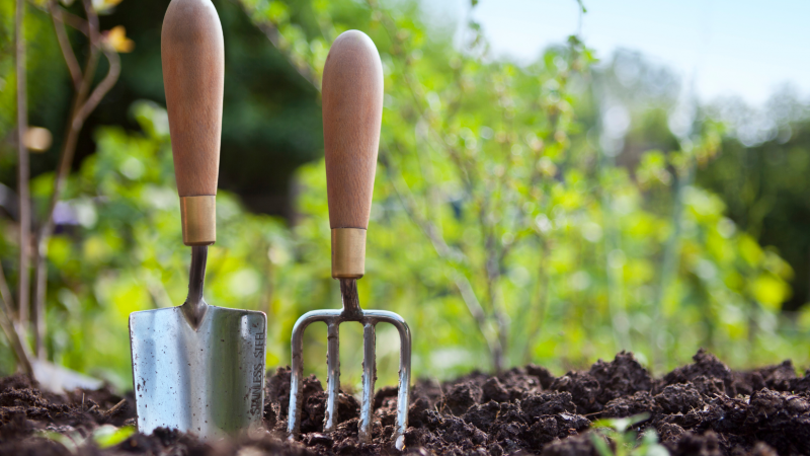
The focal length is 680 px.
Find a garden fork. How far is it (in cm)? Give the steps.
Location: (351, 228)
Edge pixels: (351, 30), (360, 441)
Size in pixels = √((360 - 351)² + (441 - 30)²) = 411 px
Actual size ≈ 26.3 cm
Distance = focal length · actual size / size in pixels = 680 · 26.3 / 411 = 43.5 cm
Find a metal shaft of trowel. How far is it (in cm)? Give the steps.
Location: (196, 286)
Edge pixels: (193, 326), (199, 245)
Size in pixels = √((199 - 193)² + (326 - 245)²) = 81 px
Actual size ≈ 5.7 cm
Distance = focal length · actual size / size in pixels = 680 · 5.7 / 81 = 47.9 cm
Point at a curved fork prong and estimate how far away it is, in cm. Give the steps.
Location: (402, 369)
Edge pixels: (393, 312), (404, 447)
Size in pixels = √((404 - 393)² + (447 - 312)²) = 135 px
Actual size ≈ 8.9 cm
Distance = focal length · actual size / size in pixels = 680 · 8.9 / 135 = 44.8 cm
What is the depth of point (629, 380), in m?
0.49
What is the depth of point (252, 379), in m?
0.46
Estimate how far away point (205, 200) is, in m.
0.45
